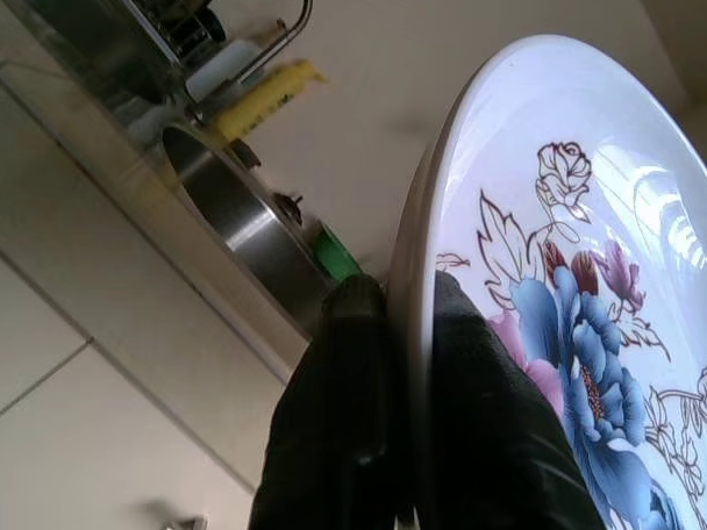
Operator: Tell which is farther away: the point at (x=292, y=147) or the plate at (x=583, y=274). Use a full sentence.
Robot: For the point at (x=292, y=147) versus the plate at (x=583, y=274), the deeper object is the point at (x=292, y=147).
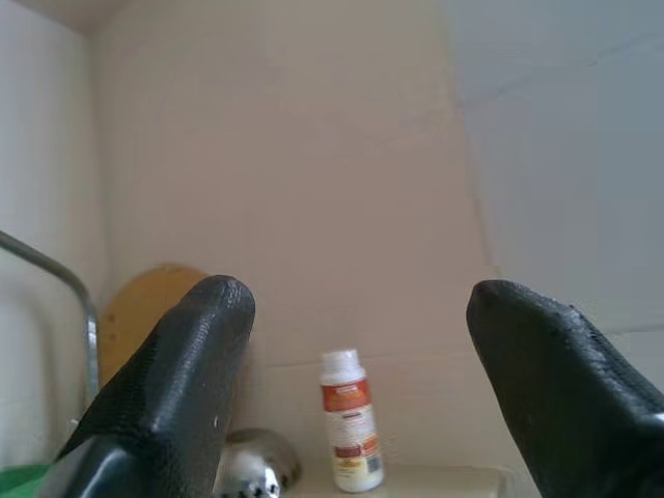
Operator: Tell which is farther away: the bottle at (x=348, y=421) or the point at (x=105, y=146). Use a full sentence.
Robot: For the bottle at (x=348, y=421) versus the point at (x=105, y=146), the deeper object is the point at (x=105, y=146).
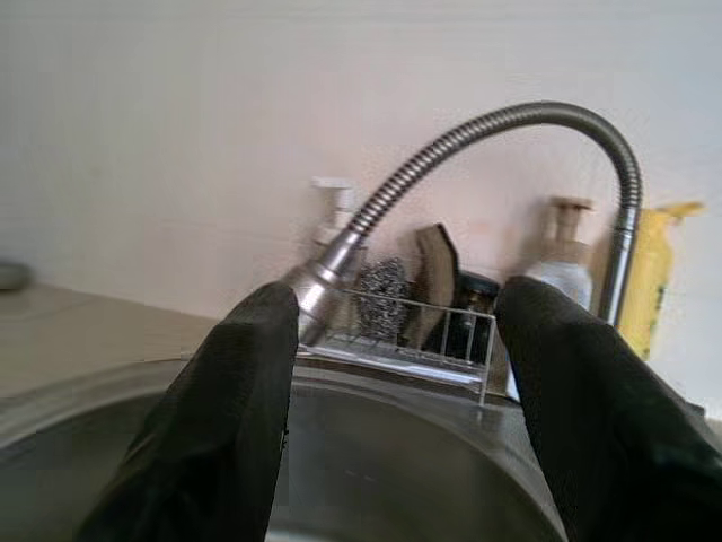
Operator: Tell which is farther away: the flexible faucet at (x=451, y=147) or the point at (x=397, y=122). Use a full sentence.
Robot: For the flexible faucet at (x=451, y=147) versus the point at (x=397, y=122), the deeper object is the point at (x=397, y=122).
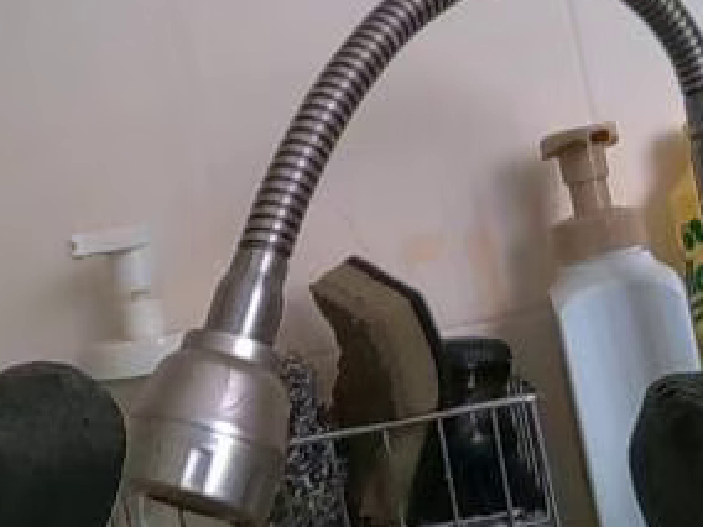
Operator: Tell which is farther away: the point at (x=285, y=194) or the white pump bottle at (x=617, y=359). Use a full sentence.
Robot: For the point at (x=285, y=194) versus the white pump bottle at (x=617, y=359), the deeper object is the white pump bottle at (x=617, y=359).
